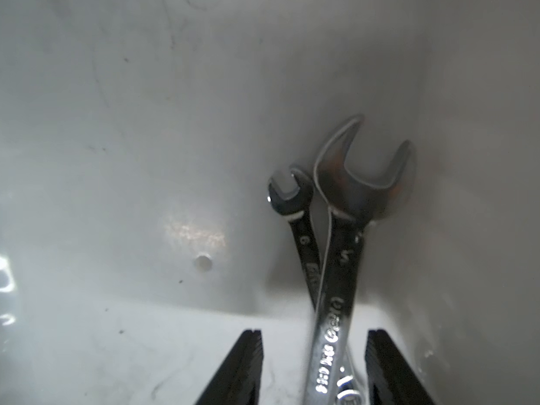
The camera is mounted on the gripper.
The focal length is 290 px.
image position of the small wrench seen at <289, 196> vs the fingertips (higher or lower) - Higher.
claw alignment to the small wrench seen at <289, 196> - Left by 0 inches and up by 2 inches.
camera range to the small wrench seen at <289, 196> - 4 inches.
